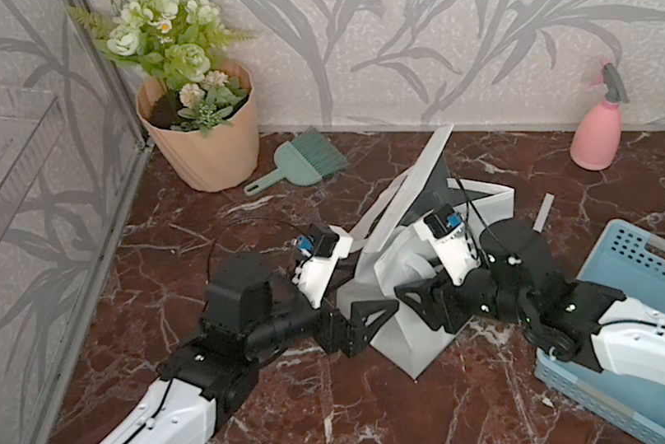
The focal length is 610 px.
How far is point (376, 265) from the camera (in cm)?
75.7
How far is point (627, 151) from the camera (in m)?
1.204
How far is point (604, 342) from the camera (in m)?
0.577
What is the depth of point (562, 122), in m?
1.283
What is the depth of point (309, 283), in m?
0.706
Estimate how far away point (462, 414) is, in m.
0.874
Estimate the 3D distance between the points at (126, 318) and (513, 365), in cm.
61.6
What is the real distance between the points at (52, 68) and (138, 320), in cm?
43.2
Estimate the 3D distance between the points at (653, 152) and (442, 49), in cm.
47.0
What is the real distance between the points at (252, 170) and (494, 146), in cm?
47.5
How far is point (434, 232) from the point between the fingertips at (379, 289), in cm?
12.2
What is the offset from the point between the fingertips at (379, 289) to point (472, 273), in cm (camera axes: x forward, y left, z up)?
-5.1, -11.4, 2.8
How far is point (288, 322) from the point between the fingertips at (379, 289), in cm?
13.9
